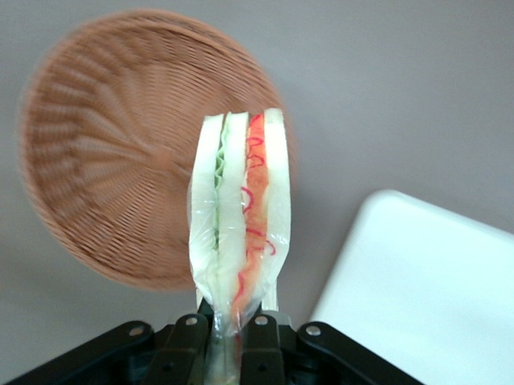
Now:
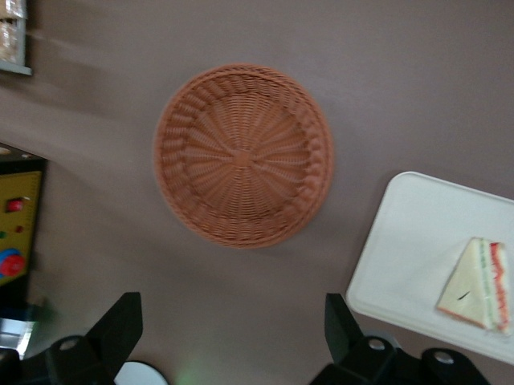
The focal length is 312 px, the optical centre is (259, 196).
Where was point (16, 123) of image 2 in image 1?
out of view
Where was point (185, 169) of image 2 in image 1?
[78, 168]
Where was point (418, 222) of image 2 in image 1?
[398, 258]
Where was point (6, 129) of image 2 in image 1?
out of view
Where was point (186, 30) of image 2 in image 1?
out of view
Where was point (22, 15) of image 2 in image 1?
out of view
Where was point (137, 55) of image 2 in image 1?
out of view
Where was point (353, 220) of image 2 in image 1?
[314, 251]
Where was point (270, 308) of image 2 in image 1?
hidden
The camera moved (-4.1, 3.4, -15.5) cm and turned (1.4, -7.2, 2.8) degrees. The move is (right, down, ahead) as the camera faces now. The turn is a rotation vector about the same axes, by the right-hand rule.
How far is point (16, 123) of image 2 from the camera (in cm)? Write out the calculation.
In image 1: out of view, so can't triangulate
Estimated depth ≈ 60.9 cm
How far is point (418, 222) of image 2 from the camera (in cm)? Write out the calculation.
In image 1: (398, 258)
Lens distortion: small
With the camera's turn undone = (398, 258) rotated by (-1.4, 7.2, -2.8) degrees = (452, 262)
Disparity in y = 262 - 222 = 40 px
Pixels from centre = 262 - 196 = 66 px
Depth = (focal length × move down - pixels from centre × move ahead) / disparity = (312 × 3.4 - 66 × (-15.5)) / 40 = (1060.8 - (-1023)) / 40 = 2083.8 / 40 = 52.1 cm
